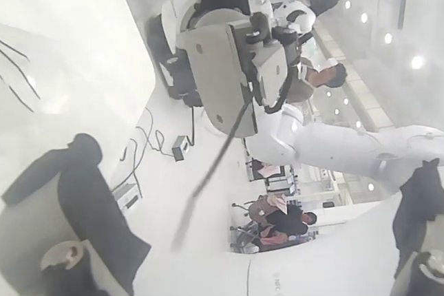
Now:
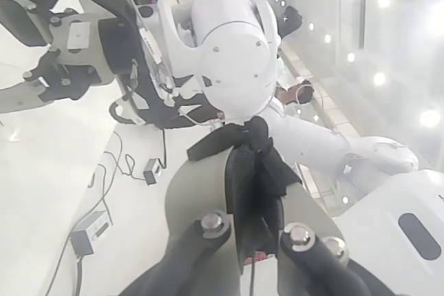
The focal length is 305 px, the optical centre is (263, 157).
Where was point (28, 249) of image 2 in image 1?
hidden
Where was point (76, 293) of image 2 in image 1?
hidden
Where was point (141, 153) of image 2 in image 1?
[170, 130]
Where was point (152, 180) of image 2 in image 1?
[180, 157]
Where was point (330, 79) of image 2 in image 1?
[364, 61]
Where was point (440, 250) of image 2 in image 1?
out of view
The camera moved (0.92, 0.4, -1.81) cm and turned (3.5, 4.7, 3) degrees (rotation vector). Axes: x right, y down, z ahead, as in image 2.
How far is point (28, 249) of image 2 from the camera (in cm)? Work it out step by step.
In image 1: hidden, so can't triangulate
Depth by eye ≈ 38.8 cm
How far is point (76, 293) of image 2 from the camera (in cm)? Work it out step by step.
In image 1: hidden, so can't triangulate
Depth by eye ≈ 141.6 cm
